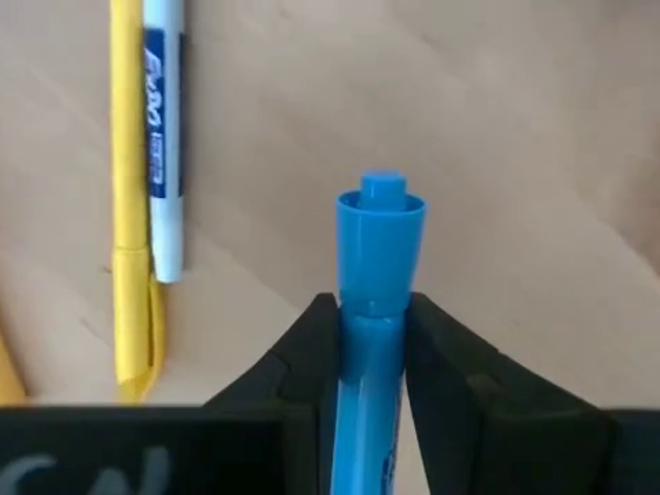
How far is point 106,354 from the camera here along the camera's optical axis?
6.58 inches

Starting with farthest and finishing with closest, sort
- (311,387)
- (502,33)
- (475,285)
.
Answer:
(475,285), (502,33), (311,387)

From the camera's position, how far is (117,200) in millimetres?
141

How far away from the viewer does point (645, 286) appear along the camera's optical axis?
0.492 ft

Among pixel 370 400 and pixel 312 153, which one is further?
pixel 312 153

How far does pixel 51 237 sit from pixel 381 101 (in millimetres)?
121

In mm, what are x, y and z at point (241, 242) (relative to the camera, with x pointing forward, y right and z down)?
(151, -30, -2)

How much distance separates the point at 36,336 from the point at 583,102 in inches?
8.06

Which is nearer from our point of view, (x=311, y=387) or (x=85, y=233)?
(x=311, y=387)

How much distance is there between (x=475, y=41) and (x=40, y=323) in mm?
178

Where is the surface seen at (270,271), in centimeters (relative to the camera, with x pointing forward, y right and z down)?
(15.4, -2.1, 0.8)

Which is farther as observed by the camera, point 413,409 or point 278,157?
point 278,157

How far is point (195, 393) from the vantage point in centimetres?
17.1

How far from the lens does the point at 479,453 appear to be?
0.210ft

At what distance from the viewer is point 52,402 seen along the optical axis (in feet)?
0.575

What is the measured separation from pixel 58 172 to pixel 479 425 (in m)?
0.148

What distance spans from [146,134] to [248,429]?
0.125 m

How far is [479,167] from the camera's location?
140mm

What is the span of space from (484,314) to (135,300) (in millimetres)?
120

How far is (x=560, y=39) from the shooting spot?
0.420 feet

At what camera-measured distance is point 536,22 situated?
0.127 m

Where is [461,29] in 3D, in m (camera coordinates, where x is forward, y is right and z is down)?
(0.128, 0.038, -0.063)

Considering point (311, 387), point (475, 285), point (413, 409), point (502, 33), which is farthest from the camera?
point (475, 285)
